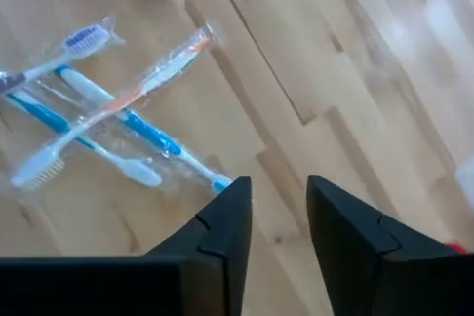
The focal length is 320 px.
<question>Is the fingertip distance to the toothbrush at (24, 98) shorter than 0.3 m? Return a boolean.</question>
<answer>true</answer>
